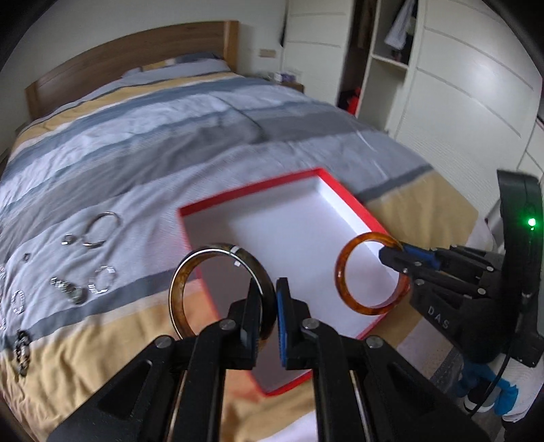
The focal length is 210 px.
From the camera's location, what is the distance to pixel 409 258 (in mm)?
145

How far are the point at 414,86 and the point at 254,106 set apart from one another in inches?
37.55

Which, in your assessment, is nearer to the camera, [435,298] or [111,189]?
[435,298]

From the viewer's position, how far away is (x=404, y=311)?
0.629 feet

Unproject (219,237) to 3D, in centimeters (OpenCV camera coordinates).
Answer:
(-5.9, 1.0, 24.1)

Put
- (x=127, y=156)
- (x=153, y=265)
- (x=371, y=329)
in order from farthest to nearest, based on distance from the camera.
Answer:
(x=127, y=156), (x=153, y=265), (x=371, y=329)

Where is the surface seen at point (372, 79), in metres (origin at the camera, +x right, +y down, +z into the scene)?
(0.727, -1.059, 1.058)

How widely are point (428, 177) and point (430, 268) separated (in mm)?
395

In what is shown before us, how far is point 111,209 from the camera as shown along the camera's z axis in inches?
10.07

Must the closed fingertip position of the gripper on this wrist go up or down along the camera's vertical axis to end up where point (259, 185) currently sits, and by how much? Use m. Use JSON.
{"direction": "up", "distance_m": 0.091}

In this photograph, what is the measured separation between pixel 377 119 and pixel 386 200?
5.009 ft

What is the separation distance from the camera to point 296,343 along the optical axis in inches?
2.78

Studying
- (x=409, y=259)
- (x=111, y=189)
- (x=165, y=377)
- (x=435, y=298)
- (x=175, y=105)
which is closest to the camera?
(x=165, y=377)

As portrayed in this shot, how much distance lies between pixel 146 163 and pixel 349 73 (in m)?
1.545

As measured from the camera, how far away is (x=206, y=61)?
3.503ft

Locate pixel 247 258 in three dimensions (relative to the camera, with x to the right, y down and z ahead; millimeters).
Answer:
(-12, 16, 114)

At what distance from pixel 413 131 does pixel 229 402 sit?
1.349 meters

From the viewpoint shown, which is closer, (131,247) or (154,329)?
(154,329)

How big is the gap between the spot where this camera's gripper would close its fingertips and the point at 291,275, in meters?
0.094

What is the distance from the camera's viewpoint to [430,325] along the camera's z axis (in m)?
0.173

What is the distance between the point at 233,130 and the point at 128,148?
0.836 ft

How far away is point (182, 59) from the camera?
104.9cm

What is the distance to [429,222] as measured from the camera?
28.6cm

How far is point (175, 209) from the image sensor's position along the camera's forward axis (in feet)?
0.865

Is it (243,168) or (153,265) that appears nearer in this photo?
(153,265)

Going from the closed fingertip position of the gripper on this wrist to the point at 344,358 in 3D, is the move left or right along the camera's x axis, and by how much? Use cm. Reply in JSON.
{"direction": "right", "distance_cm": 2.5}

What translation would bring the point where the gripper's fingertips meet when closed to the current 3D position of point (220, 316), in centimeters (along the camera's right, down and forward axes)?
(-4.6, 4.7, 5.1)
